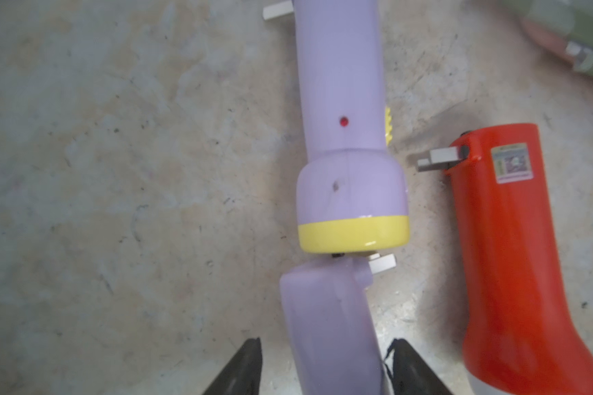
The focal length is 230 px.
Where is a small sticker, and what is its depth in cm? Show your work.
Location: (513, 163)
Edge pixels: (493, 166), (530, 160)
Span in the image = √((530 − 493)² + (166 − 160)²) = 37 px
Physical span ≈ 1.5 cm
Depth = focal length × physical span ÷ span in the image = 230 × 1.5 ÷ 37 = 9.3 cm
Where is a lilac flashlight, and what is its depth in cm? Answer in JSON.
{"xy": [321, 300], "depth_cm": 8.4}
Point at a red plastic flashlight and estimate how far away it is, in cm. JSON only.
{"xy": [509, 264], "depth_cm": 9.3}
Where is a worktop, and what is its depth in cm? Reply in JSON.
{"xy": [126, 177], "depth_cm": 10.7}
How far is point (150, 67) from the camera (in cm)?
10.8
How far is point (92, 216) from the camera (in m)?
0.105
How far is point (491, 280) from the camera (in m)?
0.095
